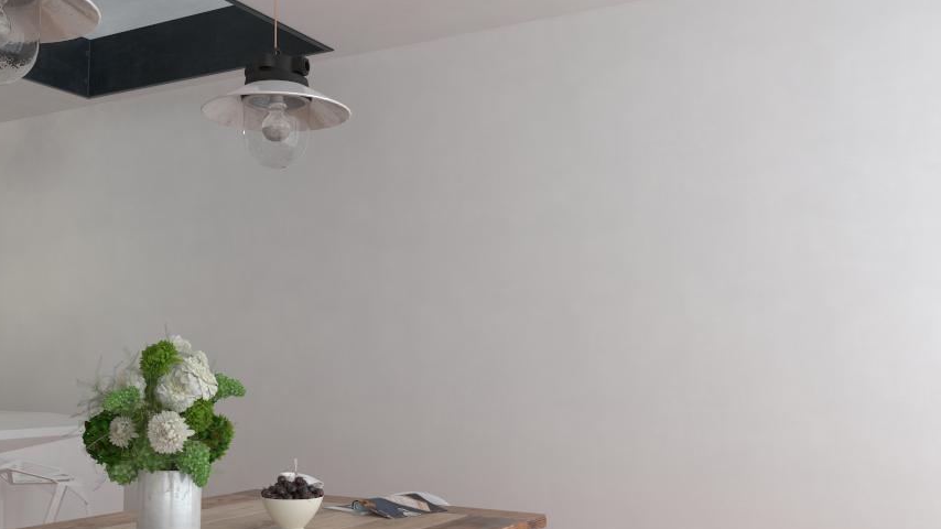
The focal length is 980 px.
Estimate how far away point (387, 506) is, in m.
2.611
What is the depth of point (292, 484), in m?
2.240
